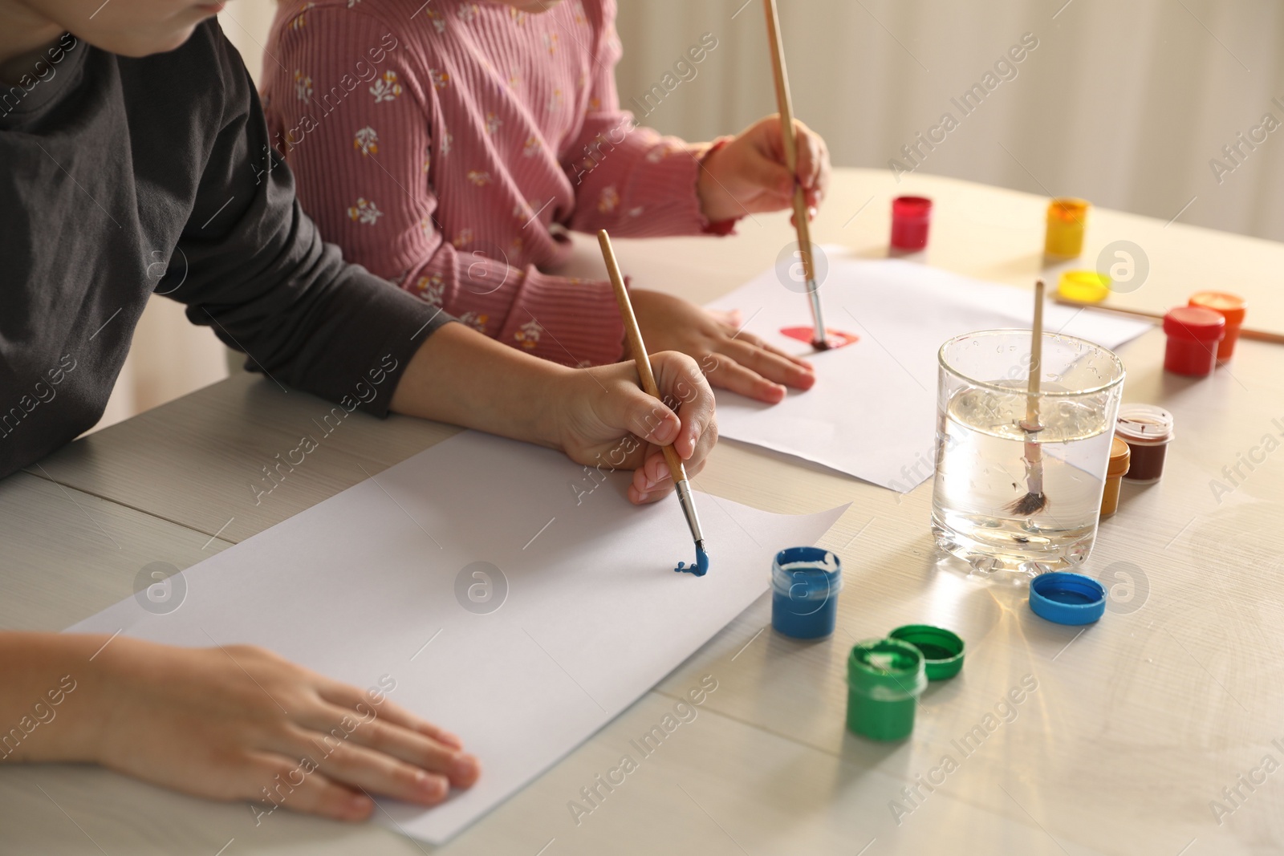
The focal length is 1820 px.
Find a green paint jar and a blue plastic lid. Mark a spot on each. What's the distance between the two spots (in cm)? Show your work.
Green paint jar: at (883, 688), depth ≈ 68.7 cm
Blue plastic lid: at (1067, 598), depth ≈ 76.8 cm
Gap in the image plane ≈ 9.2 cm
Depth gap = 76.8 - 68.7 = 8.1 cm
Straight-line distance = sqrt(gap in the image plane^2 + depth gap^2) = sqrt(9.2^2 + 8.1^2) = 12.3 cm
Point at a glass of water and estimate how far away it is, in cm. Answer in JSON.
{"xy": [1020, 456], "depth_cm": 78.6}
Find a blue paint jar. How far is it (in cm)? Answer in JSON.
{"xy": [806, 592], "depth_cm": 74.3}
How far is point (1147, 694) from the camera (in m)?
0.716
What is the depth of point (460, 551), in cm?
80.7
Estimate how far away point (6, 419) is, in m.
0.855
